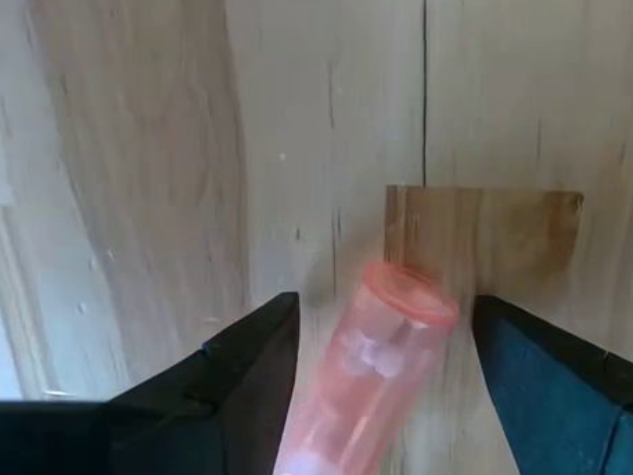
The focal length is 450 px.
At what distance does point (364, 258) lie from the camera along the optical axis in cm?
11.6

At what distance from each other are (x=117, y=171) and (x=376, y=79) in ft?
0.222

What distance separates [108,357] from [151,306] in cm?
2.4

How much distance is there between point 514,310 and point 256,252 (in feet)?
0.212

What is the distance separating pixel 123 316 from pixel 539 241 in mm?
114

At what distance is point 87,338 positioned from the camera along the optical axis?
0.135 m

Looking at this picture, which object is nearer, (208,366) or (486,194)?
(208,366)

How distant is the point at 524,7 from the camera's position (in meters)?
0.091

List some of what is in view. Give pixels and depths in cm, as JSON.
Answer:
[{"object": "pink bottle", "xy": [360, 388], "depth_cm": 11.3}]

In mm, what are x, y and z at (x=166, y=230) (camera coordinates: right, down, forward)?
(-39, -2, 120)

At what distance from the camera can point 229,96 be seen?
4.18 inches

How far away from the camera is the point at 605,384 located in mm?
60

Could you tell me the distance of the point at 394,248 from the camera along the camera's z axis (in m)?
0.112

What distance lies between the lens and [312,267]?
11.8 centimetres

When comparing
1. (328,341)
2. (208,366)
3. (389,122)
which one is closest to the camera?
(208,366)

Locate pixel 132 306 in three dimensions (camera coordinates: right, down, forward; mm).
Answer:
(-51, 19, 130)

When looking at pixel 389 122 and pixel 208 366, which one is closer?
pixel 208 366

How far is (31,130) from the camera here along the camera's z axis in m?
0.116
